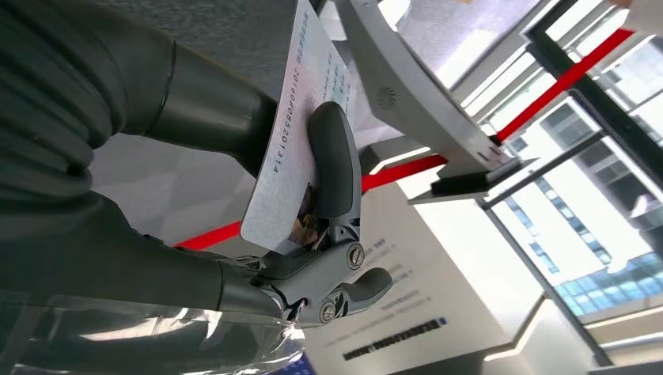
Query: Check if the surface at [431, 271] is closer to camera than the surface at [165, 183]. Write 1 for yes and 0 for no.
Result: 0
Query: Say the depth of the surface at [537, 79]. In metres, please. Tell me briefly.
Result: 3.86 meters, roughly.
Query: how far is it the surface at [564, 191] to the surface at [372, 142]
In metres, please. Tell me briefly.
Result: It comes to 2.12 meters.
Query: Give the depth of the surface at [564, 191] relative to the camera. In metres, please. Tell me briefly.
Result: It's 3.59 meters away.
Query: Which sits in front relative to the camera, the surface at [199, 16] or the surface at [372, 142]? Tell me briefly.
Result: The surface at [199, 16] sits closer.
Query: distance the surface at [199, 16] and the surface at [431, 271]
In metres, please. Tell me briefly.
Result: It's about 2.92 meters.
